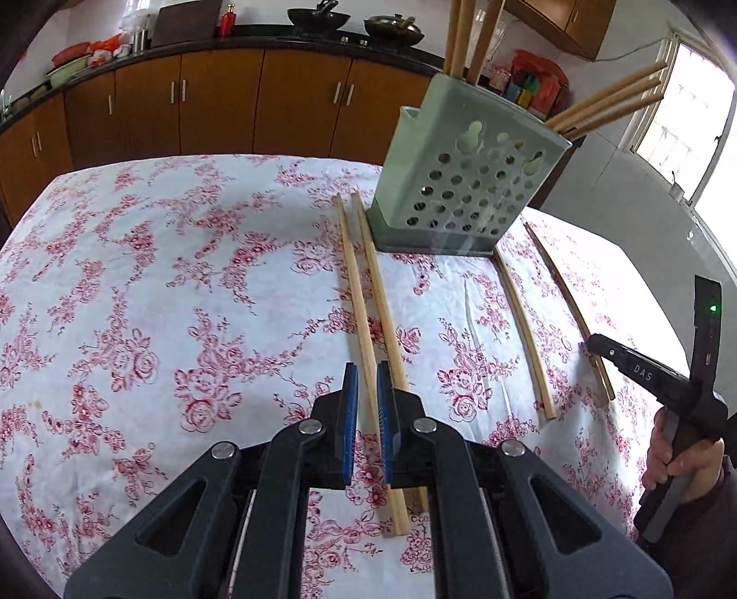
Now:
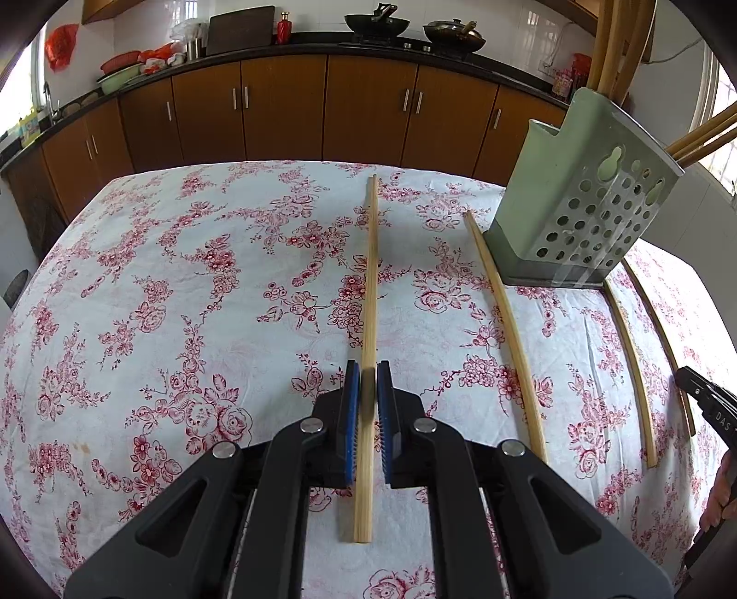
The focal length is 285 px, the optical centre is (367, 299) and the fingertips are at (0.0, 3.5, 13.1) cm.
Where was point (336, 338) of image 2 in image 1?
[224, 295]
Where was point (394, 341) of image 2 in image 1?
[270, 296]
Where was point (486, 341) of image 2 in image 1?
[352, 296]
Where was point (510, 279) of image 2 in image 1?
[385, 247]
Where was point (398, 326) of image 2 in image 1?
[275, 286]
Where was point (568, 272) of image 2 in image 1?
[445, 239]
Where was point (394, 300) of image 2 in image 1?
[274, 265]
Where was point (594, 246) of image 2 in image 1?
[471, 214]
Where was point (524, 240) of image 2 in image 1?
[393, 211]
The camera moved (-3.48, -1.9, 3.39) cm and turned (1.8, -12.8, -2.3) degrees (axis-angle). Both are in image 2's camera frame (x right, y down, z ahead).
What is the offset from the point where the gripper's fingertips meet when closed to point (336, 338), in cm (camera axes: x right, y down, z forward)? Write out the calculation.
Match in image 1: (224, 295)
Lens distortion: too large to triangulate
Estimated depth ~ 14.0 cm
Right of the camera = (x - centre x) * depth / focal length = (336 - 367) * 14.0 / 285 = -1.5 cm
Down from the camera = (y - centre y) * depth / focal length = (338 - 299) * 14.0 / 285 = 1.9 cm
From the fingertips = (right, down, depth) - fingertips = (-1.5, 1.9, 14.0) - (0.0, 3.5, 13.1) = (-1.5, -1.6, 0.9) cm
Between the fingers? maybe
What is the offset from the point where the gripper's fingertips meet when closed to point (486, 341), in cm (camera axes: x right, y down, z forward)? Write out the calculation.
Match in image 1: (352, 296)
Lens distortion: too large to triangulate
Estimated depth ~ 14.9 cm
Right of the camera ~ 6.6 cm
Down from the camera ~ 2.3 cm
From the fingertips = (right, down, depth) - fingertips = (6.6, 2.3, 14.9) - (0.0, 3.5, 13.1) = (6.6, -1.2, 1.8) cm
Between the fingers? no
